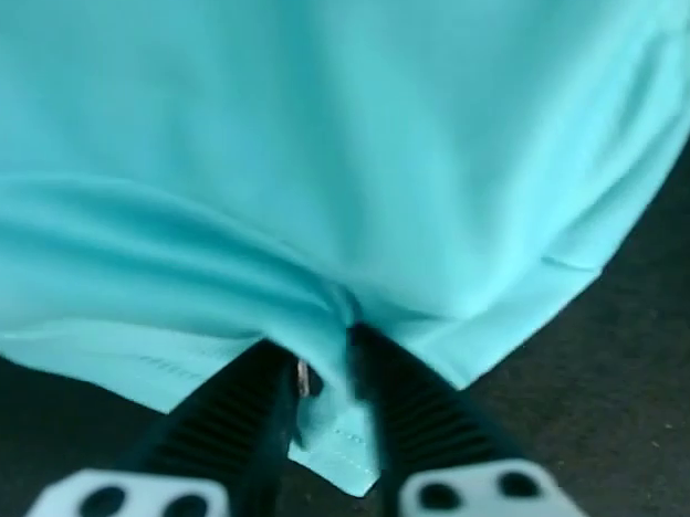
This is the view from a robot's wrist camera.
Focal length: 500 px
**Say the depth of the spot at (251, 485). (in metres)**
~0.081 m.

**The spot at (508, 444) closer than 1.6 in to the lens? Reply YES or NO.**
NO.

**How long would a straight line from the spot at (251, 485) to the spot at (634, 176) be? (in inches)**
~3.5 in.

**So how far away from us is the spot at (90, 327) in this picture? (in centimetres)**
~12.5 cm.

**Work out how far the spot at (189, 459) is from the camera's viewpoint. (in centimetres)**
~8.4 cm.

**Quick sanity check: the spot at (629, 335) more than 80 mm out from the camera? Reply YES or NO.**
YES.

